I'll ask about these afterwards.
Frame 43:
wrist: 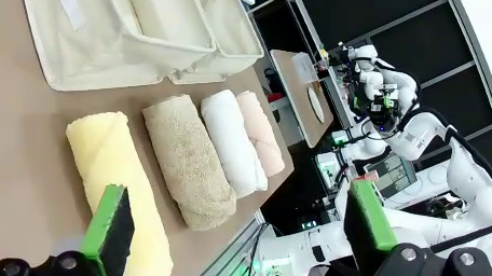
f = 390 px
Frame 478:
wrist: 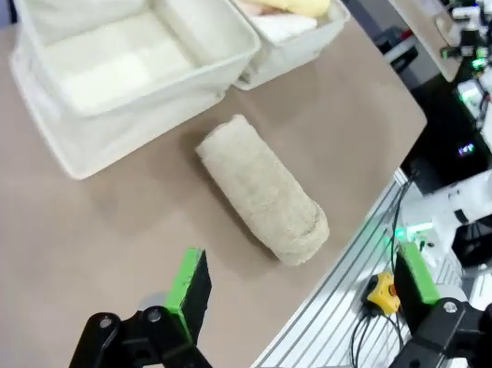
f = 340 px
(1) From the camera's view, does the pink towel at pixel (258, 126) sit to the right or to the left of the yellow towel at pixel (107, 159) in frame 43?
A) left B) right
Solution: B
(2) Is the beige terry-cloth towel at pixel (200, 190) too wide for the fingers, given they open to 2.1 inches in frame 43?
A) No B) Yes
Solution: B
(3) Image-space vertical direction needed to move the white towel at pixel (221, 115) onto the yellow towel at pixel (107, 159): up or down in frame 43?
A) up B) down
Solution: B
